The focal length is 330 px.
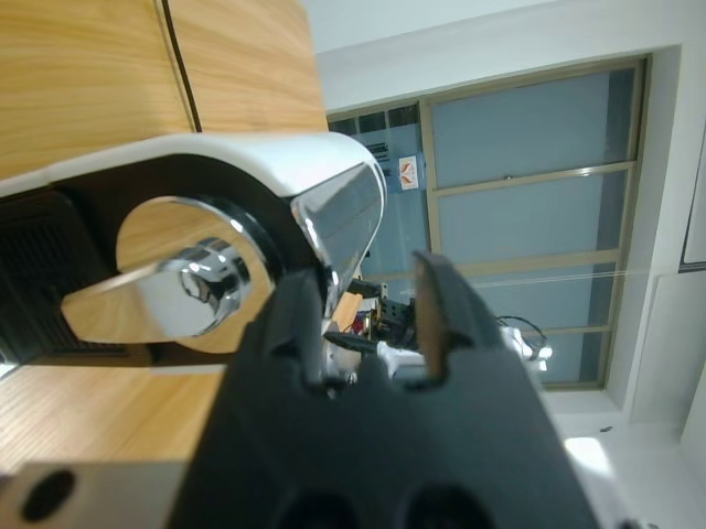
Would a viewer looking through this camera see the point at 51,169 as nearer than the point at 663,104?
Yes

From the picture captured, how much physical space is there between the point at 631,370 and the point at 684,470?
29.14 inches

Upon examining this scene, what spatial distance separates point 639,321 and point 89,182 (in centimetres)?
272.8

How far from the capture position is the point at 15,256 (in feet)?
0.46

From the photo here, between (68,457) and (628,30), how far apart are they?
2.34m

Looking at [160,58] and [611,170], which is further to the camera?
[611,170]

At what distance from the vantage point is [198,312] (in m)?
0.11

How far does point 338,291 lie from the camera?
13.5 cm

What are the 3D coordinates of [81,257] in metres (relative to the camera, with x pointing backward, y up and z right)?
(-0.133, 0.012, -0.114)

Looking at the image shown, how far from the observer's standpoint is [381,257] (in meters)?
2.41

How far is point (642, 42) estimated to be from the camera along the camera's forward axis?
1.49 metres

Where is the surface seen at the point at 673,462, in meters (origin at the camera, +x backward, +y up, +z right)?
(-2.144, -1.199, 2.123)

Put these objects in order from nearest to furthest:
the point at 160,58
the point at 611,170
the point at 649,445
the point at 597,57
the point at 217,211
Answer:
the point at 217,211 < the point at 160,58 < the point at 597,57 < the point at 611,170 < the point at 649,445

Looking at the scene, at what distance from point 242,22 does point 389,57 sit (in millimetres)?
1510

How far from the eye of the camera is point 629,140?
74.86 inches

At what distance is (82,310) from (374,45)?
6.722 ft

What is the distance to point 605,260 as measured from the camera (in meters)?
2.19

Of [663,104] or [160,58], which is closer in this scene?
[160,58]

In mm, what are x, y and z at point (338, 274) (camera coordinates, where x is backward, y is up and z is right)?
(-133, 4, -9)

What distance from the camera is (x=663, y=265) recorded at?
1.88m

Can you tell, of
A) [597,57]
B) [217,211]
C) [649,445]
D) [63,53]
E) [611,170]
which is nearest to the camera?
[217,211]

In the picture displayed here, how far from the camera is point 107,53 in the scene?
10.48 inches

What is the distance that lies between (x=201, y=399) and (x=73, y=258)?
257 mm
